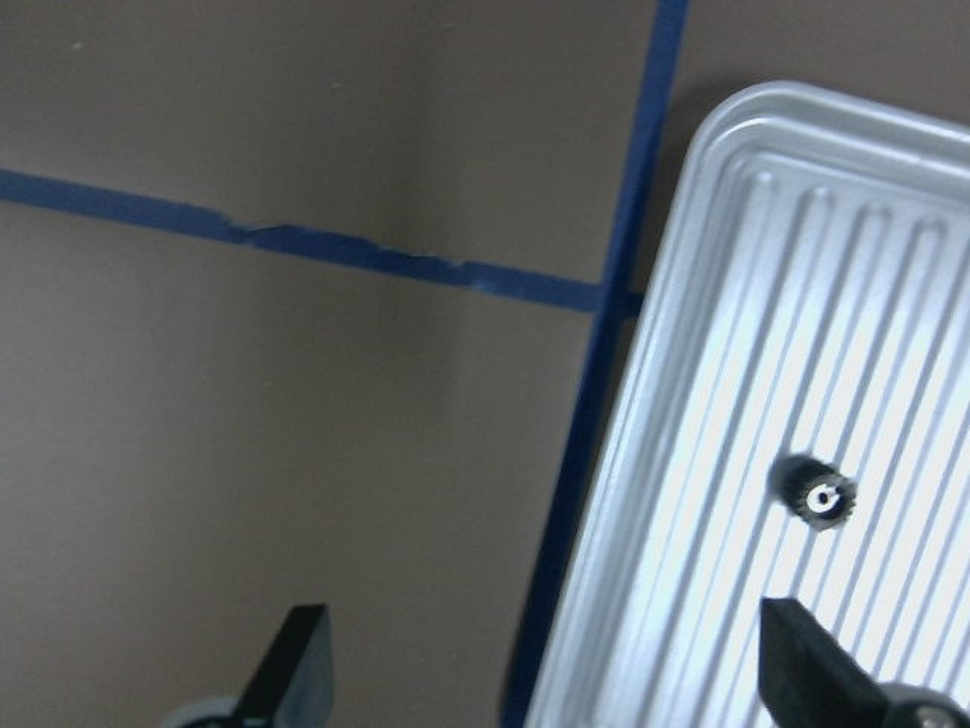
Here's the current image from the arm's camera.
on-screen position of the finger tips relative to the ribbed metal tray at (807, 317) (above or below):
below
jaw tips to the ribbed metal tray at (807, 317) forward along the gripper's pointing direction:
9 cm
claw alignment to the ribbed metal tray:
right by 10 cm and up by 6 cm
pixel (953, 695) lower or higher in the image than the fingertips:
lower
